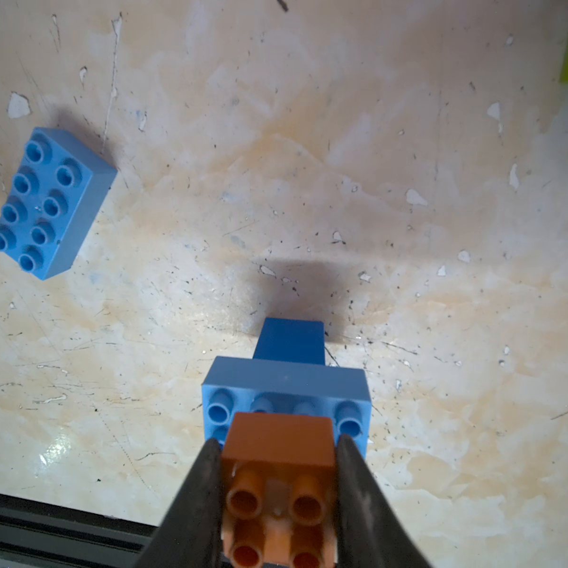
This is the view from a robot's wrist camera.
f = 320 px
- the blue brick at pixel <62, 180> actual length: 2.5 inches
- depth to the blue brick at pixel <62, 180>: 5.7 inches
